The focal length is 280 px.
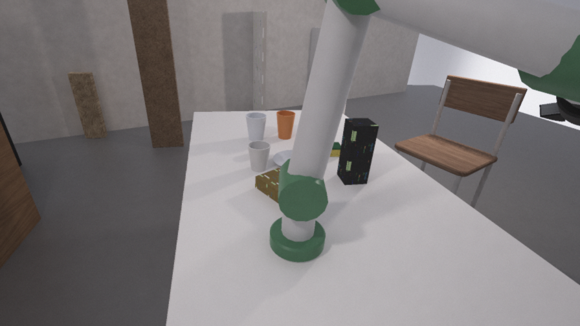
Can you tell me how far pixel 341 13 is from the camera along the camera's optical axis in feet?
1.32

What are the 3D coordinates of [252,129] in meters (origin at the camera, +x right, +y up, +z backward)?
(-0.146, 0.133, -1.109)

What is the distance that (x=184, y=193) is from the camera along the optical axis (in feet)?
2.57

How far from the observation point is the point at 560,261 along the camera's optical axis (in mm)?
1551

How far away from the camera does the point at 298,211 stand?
1.747ft

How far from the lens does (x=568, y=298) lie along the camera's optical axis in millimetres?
540

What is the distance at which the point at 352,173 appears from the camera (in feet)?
2.81

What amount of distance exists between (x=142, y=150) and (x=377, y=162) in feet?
7.16

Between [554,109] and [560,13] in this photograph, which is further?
[554,109]

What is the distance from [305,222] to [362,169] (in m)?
0.36

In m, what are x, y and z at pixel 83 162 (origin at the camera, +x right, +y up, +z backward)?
(-1.631, 0.008, -2.239)

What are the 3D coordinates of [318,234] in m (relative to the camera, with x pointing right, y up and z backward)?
(0.062, -0.154, -0.610)

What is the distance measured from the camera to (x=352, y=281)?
54.7cm

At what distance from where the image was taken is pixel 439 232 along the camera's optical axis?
694 mm

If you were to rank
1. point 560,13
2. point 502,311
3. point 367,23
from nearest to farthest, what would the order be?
1. point 560,13
2. point 367,23
3. point 502,311

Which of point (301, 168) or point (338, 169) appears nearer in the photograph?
point (301, 168)

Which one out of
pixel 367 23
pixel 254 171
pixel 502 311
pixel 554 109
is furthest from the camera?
pixel 254 171

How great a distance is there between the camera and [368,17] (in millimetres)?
411

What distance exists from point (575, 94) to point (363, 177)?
0.59 m

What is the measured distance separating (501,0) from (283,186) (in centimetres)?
39.1

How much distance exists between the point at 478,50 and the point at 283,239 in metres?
0.46

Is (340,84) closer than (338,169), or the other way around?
(340,84)

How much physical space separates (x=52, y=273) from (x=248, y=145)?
1.17 metres
